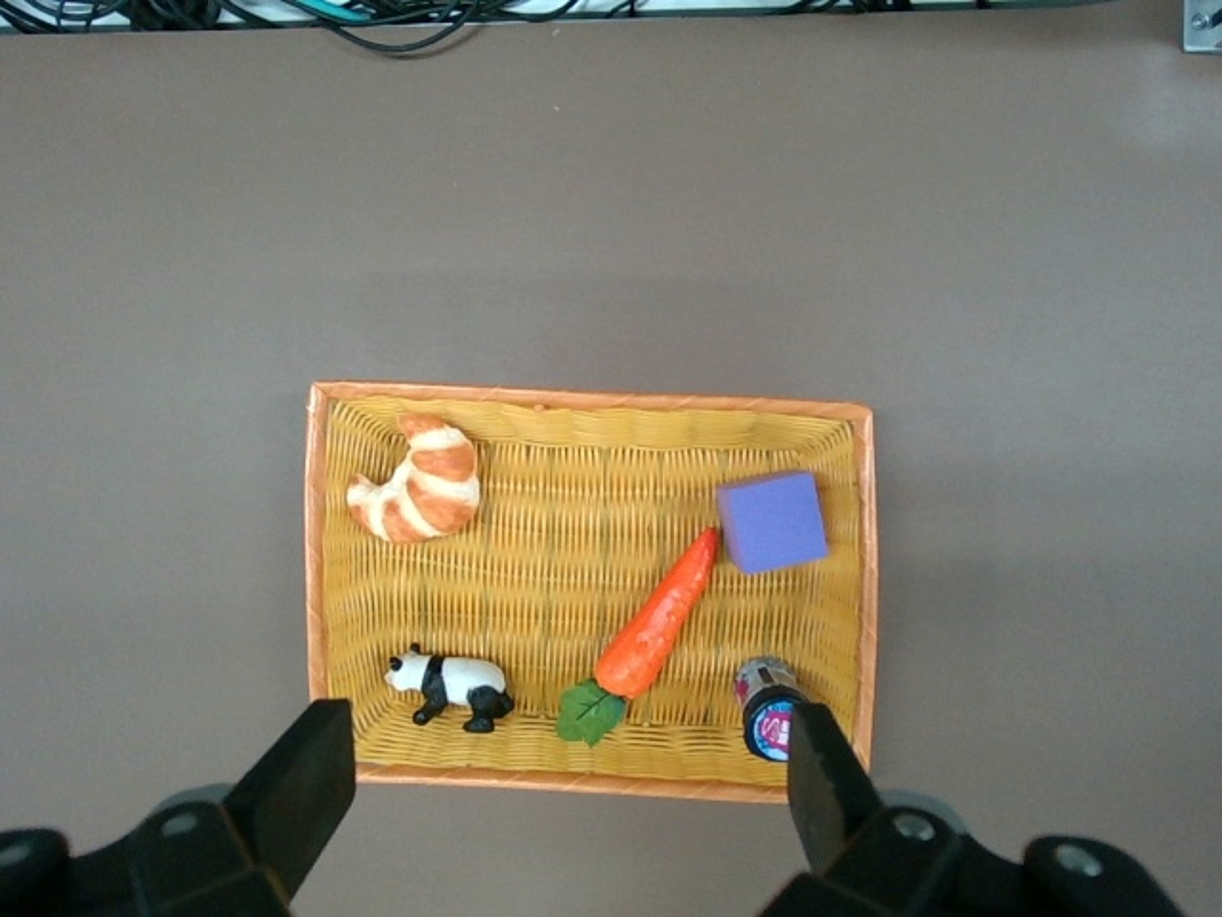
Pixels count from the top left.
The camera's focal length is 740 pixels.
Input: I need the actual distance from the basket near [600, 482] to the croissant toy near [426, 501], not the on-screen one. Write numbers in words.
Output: Five inches
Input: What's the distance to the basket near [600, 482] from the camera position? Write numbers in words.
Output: Twenty-three inches
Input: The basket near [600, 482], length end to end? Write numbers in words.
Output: Sixteen inches
